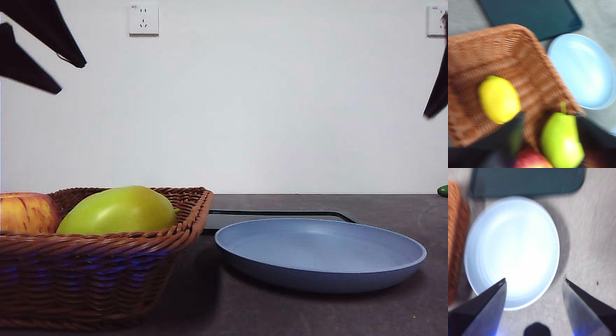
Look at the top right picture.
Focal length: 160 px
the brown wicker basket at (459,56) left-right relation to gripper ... left
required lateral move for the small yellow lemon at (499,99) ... left
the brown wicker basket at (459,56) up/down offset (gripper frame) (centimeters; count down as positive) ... -2
